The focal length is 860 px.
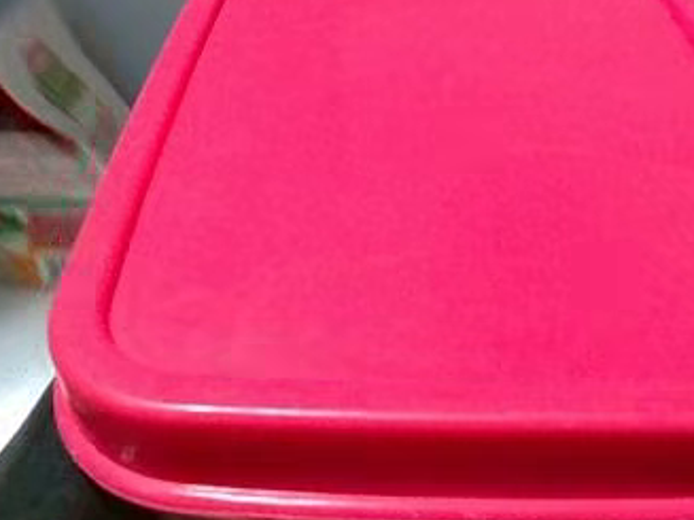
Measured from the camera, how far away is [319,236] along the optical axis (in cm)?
7.0

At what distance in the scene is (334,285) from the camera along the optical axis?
6.5 cm

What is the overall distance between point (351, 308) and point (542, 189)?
21mm

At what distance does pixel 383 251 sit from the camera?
0.223 ft

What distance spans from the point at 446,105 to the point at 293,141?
0.016 meters

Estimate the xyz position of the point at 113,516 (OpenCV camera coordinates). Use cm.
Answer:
(-1.7, 1.9, 6.2)

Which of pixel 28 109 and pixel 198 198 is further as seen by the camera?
pixel 28 109

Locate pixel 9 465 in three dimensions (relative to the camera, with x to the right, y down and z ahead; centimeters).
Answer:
(-2.5, 1.5, 6.4)

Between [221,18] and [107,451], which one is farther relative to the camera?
[221,18]

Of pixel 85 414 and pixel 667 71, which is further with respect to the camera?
pixel 667 71

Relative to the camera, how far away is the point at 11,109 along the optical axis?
34.2 centimetres

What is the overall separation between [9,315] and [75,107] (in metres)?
0.090

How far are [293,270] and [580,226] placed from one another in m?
0.023

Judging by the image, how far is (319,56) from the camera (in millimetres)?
90

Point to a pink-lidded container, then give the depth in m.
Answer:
(474,279), 0.065 m

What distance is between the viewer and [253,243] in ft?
0.227

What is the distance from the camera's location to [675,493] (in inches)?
2.25

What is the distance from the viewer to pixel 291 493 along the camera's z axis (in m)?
0.059
